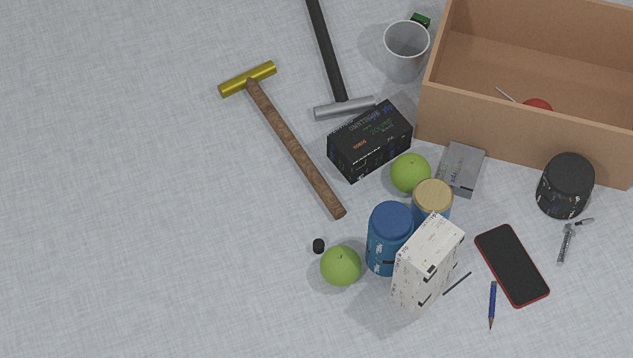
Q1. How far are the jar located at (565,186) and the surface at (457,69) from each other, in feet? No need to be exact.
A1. Roughly 1 ft.

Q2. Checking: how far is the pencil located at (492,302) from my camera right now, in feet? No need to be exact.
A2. Roughly 6 ft.

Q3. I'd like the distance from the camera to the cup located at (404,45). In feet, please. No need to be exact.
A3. Roughly 6 ft.

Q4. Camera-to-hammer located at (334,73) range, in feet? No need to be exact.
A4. Roughly 6 ft.

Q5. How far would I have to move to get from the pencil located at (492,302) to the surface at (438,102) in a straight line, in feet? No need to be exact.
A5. Roughly 1 ft.

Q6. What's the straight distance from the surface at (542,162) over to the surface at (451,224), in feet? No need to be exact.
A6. Roughly 1 ft.

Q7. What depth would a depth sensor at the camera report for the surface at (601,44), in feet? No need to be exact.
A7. Roughly 6 ft.

